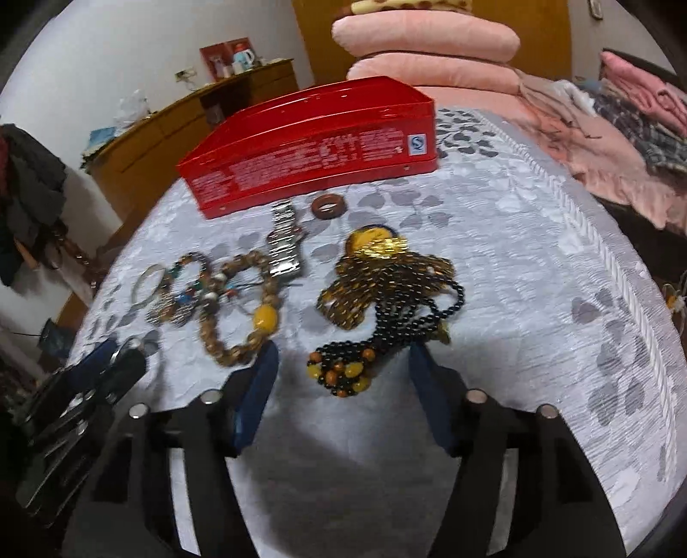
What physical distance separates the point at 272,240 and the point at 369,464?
0.507 ft

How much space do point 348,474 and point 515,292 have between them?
0.419ft

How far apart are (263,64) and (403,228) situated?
268.1 cm

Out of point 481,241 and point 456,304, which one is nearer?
point 456,304

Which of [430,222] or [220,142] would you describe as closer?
[430,222]

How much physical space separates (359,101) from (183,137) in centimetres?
155.8

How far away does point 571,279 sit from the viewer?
0.121 meters

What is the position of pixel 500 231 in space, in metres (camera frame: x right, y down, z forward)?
(0.109, -0.035, 0.158)

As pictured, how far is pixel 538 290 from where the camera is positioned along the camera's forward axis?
0.408 feet

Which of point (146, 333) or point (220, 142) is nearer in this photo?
point (146, 333)

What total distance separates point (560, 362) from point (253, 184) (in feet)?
0.864

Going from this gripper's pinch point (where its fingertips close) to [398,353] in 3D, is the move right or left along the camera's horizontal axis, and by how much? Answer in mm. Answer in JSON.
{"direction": "right", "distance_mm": 25}

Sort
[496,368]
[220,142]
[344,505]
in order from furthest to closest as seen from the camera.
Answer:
1. [220,142]
2. [496,368]
3. [344,505]

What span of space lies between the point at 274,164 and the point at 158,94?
88.01 inches

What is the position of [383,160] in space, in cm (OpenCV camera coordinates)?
(3.4, -10.5, 21.1)

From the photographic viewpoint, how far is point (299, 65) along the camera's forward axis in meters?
2.736

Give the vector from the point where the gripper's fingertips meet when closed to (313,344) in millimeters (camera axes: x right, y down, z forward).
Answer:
(-17, -4, 6)

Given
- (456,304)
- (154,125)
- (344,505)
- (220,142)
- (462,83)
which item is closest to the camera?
(344,505)

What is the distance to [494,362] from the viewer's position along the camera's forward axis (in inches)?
4.23

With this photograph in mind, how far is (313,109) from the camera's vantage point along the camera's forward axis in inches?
13.87

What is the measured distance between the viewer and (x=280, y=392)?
0.120 meters

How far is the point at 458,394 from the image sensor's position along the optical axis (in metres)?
0.072

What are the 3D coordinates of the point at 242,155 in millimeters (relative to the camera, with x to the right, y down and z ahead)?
(-88, -109, 197)

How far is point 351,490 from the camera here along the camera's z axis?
0.084 metres

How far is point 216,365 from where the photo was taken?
13.6cm

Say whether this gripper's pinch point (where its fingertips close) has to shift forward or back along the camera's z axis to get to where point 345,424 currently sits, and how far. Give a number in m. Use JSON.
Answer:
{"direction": "back", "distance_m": 0.024}

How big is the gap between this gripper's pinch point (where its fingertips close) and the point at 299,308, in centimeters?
4.1
